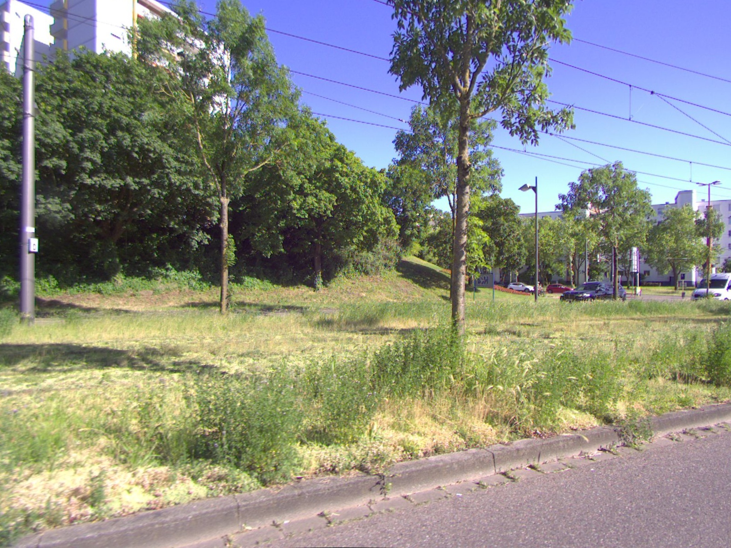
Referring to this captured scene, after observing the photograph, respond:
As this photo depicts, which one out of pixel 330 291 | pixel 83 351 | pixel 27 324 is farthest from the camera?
pixel 330 291

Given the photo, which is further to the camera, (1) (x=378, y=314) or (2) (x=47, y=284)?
(2) (x=47, y=284)

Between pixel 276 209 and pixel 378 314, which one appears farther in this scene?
pixel 276 209

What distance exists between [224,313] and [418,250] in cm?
3968

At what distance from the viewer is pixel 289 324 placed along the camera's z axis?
467 inches

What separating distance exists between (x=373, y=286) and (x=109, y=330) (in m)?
23.9

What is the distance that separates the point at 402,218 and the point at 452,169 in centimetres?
4039

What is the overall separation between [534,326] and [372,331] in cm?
461

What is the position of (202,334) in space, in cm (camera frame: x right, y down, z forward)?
(-379, 133, 1025)

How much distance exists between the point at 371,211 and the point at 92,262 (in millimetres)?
16477

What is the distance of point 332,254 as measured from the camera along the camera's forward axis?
3458cm

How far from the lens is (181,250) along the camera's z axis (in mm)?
30167

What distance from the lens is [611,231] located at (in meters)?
23.8

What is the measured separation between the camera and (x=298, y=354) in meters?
7.75

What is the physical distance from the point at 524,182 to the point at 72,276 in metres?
23.9

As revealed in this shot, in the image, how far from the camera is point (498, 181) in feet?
66.1

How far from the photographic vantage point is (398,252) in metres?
43.0

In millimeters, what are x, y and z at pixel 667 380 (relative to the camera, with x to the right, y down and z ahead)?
(3645, 1240, 5606)

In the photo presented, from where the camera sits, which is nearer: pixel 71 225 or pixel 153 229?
pixel 71 225

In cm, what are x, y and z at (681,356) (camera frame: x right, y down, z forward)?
(459, 116, 676)

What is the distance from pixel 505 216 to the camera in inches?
1565

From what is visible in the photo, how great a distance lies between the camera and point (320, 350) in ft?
26.4

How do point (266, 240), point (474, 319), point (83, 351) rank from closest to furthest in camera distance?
point (83, 351), point (474, 319), point (266, 240)
